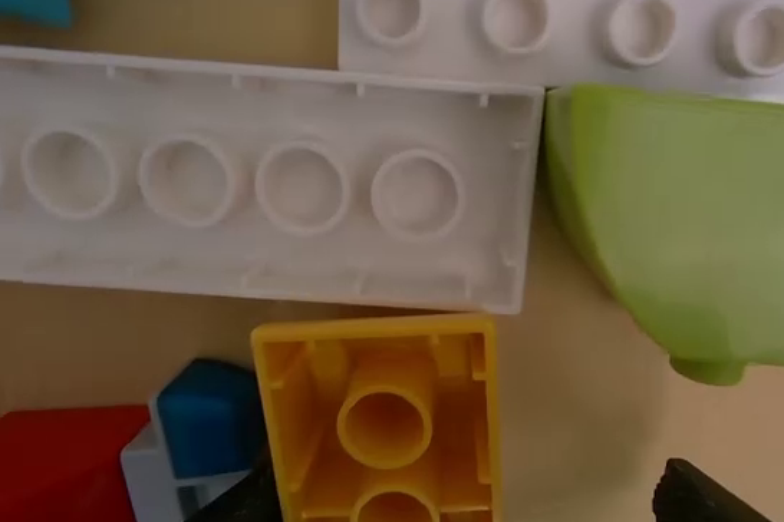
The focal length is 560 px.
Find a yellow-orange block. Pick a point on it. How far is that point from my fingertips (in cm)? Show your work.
Where the fingertips would meet: pixel (474, 491), depth ≈ 9.5 cm
Yellow-orange block: pixel (381, 405), depth ≈ 8.3 cm
Forward = object depth − fingertip depth = 8.3 − 9.5 = -1.2 cm
Right of the fingertips ≈ -1.4 cm
Down from the fingertips ≈ -1.7 cm
Straight-line distance = √(forward² + right² + down²) = √((-1.2)² + (-1.4)² + (-1.7)²) = 2.5 cm
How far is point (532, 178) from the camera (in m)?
0.079
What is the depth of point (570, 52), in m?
0.076
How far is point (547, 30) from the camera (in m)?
0.073
